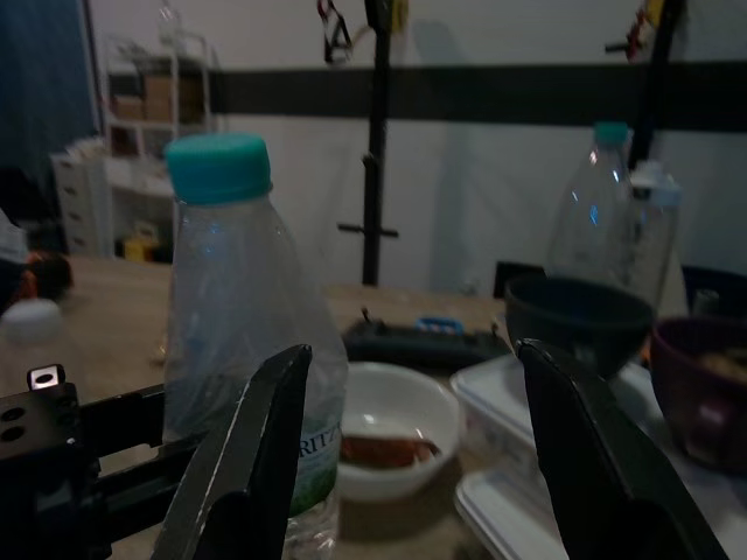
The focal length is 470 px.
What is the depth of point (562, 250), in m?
0.498
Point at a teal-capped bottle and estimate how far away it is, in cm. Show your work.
Pixel: (250, 349)
Endpoints: (169, 323), (334, 324)
Span in pixels = √((334 − 169)² + (324 − 323)²) = 165 px
Physical span ≈ 6.0 cm
Depth = focal length × physical span / span in pixels = 470 × 6.0 / 165 = 17.1 cm
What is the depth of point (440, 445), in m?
0.382
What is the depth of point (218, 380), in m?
0.160
